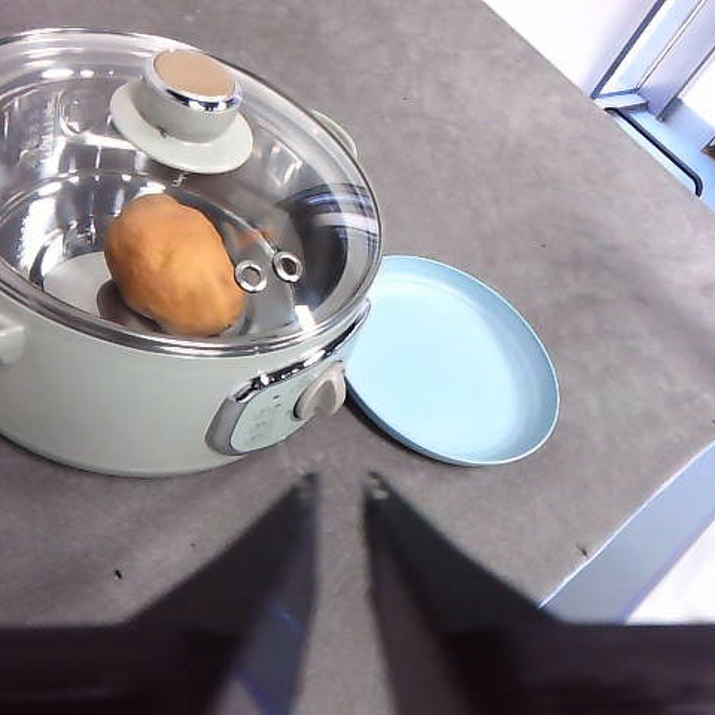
[request] To separate the lid located at (35, 134) from the orange-brown potato located at (170, 267) by inserting the gripper between them, on which side of the orange-brown potato located at (170, 267) does it enter in the image, left or right?
[reply] left
[request] If a pan meant to centre the lid located at (35, 134) went the right way but far too far, which edge of the view would the lid located at (35, 134) drift toward, left or right?
[reply] right
[request] Between saying the orange-brown potato located at (170, 267) is on the photo's right and saying it is on the photo's left, which is the mistake, the first or the second?
[reply] the first
